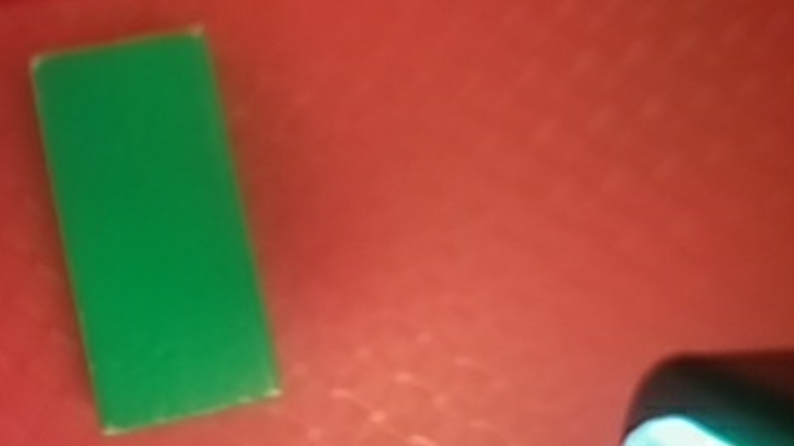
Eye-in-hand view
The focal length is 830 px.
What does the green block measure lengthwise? around 6.1 cm
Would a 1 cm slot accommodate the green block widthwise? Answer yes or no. No
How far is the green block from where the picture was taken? I'd estimate 13.3 cm.
